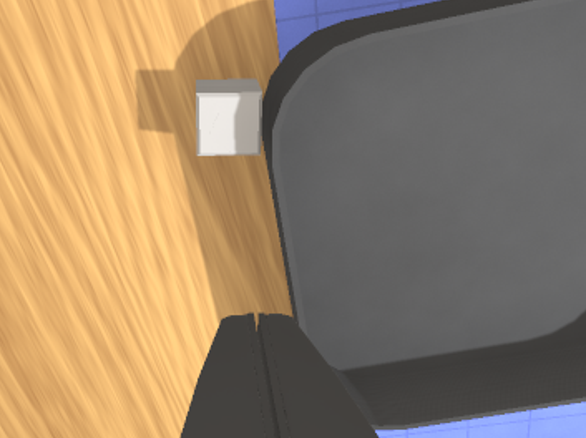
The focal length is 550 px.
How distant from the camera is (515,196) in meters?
0.268

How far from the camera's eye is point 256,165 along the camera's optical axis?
24.6 centimetres

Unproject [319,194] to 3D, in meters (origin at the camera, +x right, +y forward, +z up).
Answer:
(0.011, 0.252, 0.011)

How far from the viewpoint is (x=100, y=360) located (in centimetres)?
28.2

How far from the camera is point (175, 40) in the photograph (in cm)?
21.5

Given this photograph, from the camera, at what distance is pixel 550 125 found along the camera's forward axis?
0.254m

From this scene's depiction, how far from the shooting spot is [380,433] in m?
0.330

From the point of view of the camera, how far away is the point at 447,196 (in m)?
0.263

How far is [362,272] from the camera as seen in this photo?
0.903ft

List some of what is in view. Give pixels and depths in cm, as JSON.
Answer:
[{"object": "block", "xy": [228, 116], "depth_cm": 20.8}, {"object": "tray", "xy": [510, 193], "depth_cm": 26.7}]
